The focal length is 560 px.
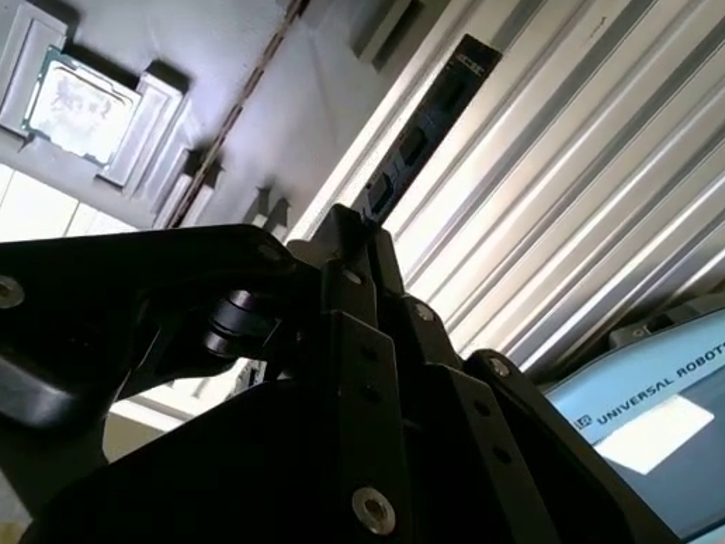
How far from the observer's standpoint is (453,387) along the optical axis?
0.094 meters

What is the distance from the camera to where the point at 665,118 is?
266 millimetres

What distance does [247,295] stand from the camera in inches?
4.09

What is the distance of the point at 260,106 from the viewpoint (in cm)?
23.4

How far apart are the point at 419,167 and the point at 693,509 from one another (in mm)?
379

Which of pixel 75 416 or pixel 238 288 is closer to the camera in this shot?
pixel 75 416

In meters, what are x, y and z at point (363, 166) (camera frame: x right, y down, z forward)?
(0.000, -0.050, 0.262)

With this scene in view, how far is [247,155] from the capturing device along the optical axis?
0.804 ft

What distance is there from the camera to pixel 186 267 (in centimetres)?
9.3

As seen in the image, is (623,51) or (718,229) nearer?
(623,51)

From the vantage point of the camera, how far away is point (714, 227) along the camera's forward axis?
11.93 inches

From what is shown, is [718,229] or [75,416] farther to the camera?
[718,229]

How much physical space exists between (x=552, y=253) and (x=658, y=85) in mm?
93

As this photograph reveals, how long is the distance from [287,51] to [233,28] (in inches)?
0.90

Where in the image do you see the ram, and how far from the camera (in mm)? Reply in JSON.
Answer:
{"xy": [422, 130], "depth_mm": 134}

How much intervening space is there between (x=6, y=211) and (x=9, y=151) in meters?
0.036

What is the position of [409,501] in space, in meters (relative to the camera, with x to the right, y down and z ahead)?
(0.006, 0.027, 0.067)

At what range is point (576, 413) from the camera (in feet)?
1.023
